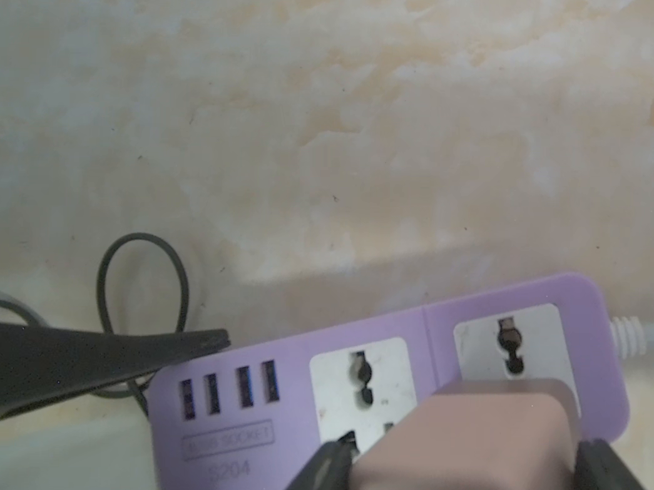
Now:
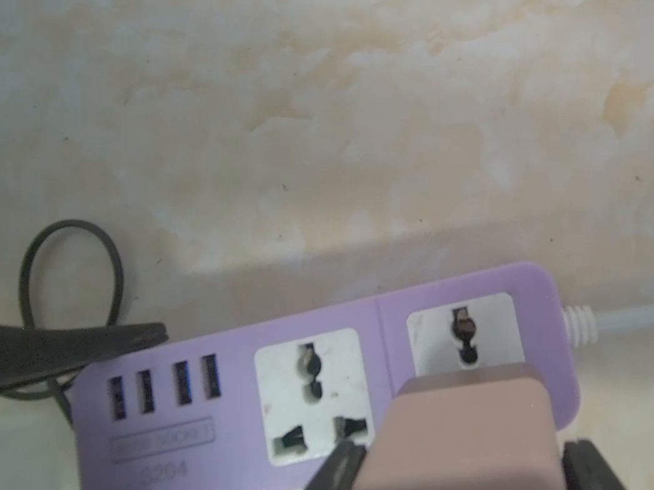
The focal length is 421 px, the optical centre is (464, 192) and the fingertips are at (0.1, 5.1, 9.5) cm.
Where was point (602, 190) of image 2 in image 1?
[650, 196]
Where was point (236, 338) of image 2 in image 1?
[292, 345]
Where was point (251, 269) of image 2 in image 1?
[306, 277]
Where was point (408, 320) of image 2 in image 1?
[455, 330]
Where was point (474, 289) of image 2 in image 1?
[519, 300]
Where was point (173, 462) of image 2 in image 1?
[237, 461]
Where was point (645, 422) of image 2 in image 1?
out of view
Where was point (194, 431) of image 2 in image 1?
[256, 432]
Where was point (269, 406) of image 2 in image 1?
[324, 411]
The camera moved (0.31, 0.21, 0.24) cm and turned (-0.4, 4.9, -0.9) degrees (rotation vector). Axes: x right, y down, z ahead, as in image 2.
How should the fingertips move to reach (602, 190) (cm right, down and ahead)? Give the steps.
In image 1: (650, 196)
Lens distortion: small
With the camera's turn undone = (650, 196) rotated by (0.4, -4.9, 0.9) degrees = (608, 196)
Parallax in x = 608 − 602 = 6 px, too small to triangulate
Estimated depth ≈ 15.7 cm
Right of the camera = (x − centre x) × depth ÷ focal length = (602 − 464) × 15.7 ÷ 421 = 5.1 cm
Down from the camera = (y − centre y) × depth ÷ focal length = (190 − 192) × 15.7 ÷ 421 = -0.1 cm
Offset = (right, down, depth) − fingertips = (5.1, -0.1, 15.7) − (0.1, 5.1, 9.5) = (5.0, -5.2, 6.2) cm
Between the fingers? no
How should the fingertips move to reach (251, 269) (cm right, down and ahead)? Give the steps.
In image 1: (306, 277)
Lens distortion: small
With the camera's turn undone = (306, 277) rotated by (0.4, -4.9, 0.9) degrees = (262, 274)
Parallax in x = 262 − 251 = 11 px
Pixels from centre = 262 − 464 = -202 px
Depth = (focal length × move right − pixels from centre × move ahead) ÷ parallax = (421 × 0.31 − (-202) × 0.24) ÷ 11 = (130.51 − (-48.48)) ÷ 11 = 178.99 ÷ 11 = 16.3 cm
Right of the camera ≈ -8.2 cm
Down from the camera ≈ 2.8 cm
Offset = (right, down, depth) − fingertips = (-8.2, 2.8, 16.3) − (0.1, 5.1, 9.5) = (-8.3, -2.3, 6.8) cm
Between the fingers? no
